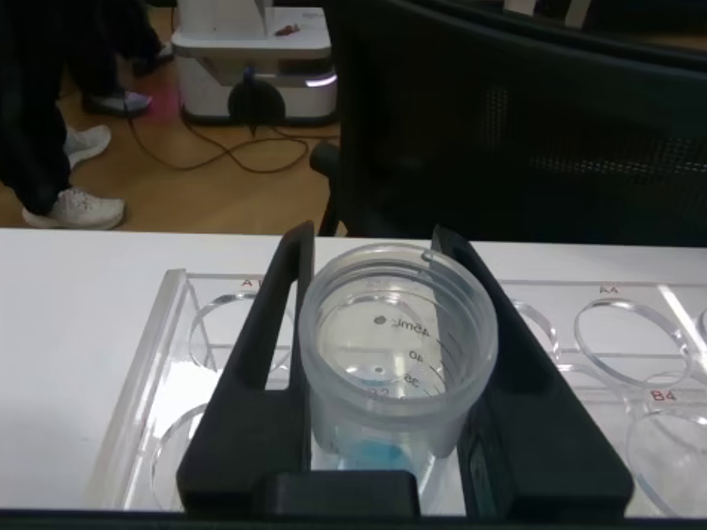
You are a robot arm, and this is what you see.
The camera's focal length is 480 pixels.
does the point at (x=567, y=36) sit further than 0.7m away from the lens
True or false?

False.

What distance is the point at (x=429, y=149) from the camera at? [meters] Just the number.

0.395

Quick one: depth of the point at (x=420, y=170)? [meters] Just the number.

0.428

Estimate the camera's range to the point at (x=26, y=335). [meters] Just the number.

0.204

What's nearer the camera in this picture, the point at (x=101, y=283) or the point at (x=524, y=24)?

point at (x=101, y=283)

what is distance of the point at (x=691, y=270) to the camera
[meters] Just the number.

0.256

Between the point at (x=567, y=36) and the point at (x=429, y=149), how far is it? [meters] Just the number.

0.144

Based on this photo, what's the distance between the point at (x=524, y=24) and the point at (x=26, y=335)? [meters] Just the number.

0.304

